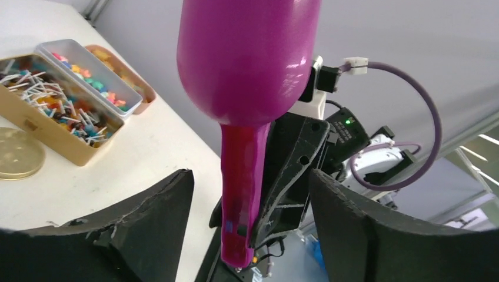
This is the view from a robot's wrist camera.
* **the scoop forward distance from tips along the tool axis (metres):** 0.01
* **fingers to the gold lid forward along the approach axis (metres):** 0.14
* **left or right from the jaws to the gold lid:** left
